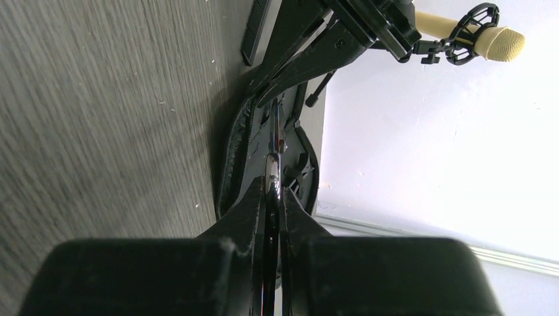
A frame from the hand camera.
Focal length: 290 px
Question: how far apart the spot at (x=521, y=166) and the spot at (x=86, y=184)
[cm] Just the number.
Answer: 87.0

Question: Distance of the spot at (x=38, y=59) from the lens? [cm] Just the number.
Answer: 8.6

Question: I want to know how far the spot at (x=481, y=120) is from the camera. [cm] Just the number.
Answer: 65.9

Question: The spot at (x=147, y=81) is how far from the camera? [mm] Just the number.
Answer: 131

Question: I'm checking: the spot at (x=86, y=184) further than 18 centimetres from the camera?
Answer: No.

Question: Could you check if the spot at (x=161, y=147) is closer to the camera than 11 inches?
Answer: Yes.

